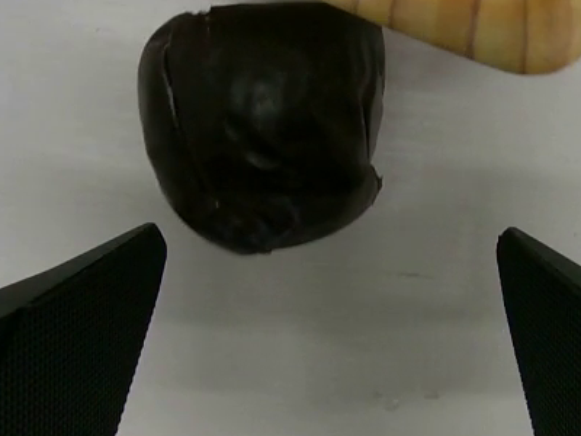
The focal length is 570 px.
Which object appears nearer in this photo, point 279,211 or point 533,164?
point 279,211

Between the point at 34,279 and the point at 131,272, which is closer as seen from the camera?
the point at 34,279

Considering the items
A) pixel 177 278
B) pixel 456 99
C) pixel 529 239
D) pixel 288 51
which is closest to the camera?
pixel 288 51

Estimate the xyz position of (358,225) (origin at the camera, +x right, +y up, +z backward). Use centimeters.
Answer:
(2.1, -0.2, -17.8)

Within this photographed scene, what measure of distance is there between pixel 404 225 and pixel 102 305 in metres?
0.093

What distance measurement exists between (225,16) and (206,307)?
10.8cm

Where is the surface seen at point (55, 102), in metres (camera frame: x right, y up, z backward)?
(-0.066, 0.033, -0.167)

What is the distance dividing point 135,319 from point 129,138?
2.21 inches

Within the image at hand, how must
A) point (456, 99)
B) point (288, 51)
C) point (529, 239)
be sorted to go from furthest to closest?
point (456, 99) → point (529, 239) → point (288, 51)

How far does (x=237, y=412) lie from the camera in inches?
8.47

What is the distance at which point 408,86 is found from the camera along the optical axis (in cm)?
15.6

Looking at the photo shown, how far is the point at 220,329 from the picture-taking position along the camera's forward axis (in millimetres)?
199

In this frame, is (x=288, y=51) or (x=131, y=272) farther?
(x=131, y=272)

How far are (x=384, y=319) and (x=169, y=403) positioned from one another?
0.277 feet

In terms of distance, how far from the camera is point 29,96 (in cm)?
16.6

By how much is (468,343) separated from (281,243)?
102mm

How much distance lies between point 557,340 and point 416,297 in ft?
0.275

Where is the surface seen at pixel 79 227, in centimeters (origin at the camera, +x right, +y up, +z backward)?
(-6.5, -0.3, -18.4)

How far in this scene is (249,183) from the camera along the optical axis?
11.6 centimetres

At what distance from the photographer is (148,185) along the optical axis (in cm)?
17.6

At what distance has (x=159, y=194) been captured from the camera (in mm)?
177

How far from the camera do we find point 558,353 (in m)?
0.104

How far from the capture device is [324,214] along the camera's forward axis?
4.76 inches
